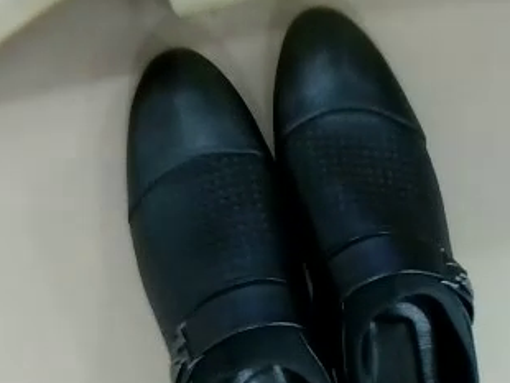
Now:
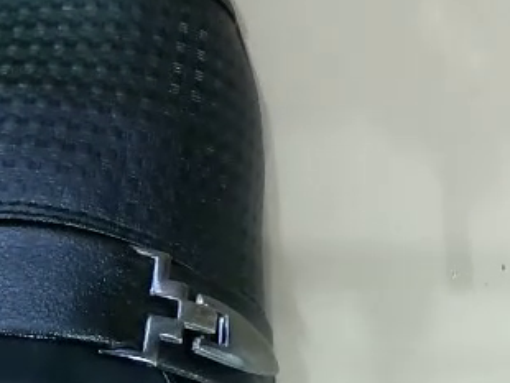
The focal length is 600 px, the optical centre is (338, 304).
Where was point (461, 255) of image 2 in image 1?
out of view
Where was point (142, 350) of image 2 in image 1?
[451, 281]
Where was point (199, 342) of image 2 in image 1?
[461, 281]
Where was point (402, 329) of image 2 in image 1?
[495, 296]
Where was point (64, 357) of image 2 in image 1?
[432, 282]
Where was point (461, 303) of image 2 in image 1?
out of view
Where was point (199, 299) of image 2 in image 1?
[455, 267]
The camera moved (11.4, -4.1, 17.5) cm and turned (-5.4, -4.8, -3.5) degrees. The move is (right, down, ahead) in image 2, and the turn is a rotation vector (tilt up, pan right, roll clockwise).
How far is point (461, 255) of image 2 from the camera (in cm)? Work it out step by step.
In image 1: out of view, so can't triangulate
Depth by eye ≈ 18.9 cm
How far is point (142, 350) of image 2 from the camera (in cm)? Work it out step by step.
In image 1: (451, 281)
Lens distortion: too large to triangulate
Depth by eye ≈ 10.2 cm
